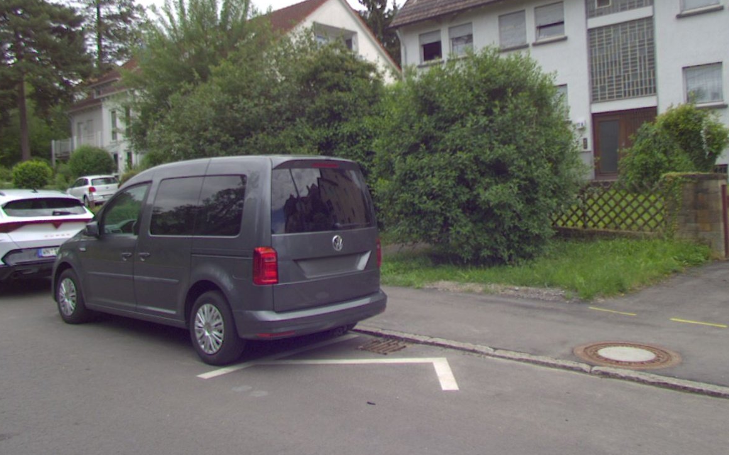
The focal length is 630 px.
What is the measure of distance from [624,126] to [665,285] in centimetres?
1398

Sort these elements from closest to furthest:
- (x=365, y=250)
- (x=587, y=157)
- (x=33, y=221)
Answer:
(x=365, y=250) < (x=33, y=221) < (x=587, y=157)

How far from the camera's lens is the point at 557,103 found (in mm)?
10754

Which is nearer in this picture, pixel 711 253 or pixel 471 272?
pixel 471 272

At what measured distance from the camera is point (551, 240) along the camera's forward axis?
369 inches

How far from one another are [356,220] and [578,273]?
11.4ft

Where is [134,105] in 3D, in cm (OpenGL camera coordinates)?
(-1159, 596, -3109)

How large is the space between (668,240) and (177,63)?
2433 cm

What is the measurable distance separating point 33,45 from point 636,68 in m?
37.1

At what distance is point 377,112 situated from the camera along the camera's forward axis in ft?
42.5

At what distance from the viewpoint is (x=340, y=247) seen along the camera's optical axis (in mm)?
5482

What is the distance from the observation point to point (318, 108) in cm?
1315

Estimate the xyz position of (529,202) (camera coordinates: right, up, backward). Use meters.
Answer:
(2.43, 0.37, -9.30)

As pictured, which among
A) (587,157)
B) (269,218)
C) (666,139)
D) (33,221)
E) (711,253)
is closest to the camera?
(269,218)

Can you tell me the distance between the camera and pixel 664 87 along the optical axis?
19214mm

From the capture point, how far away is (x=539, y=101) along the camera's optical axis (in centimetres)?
932

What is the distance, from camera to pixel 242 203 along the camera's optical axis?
5.05 metres

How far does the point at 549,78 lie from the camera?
9852mm

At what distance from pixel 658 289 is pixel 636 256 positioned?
1.22 m

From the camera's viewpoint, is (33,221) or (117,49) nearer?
(33,221)

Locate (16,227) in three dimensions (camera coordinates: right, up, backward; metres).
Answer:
(-4.76, 0.01, -8.53)

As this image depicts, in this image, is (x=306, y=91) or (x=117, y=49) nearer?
(x=306, y=91)

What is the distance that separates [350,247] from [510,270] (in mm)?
3603
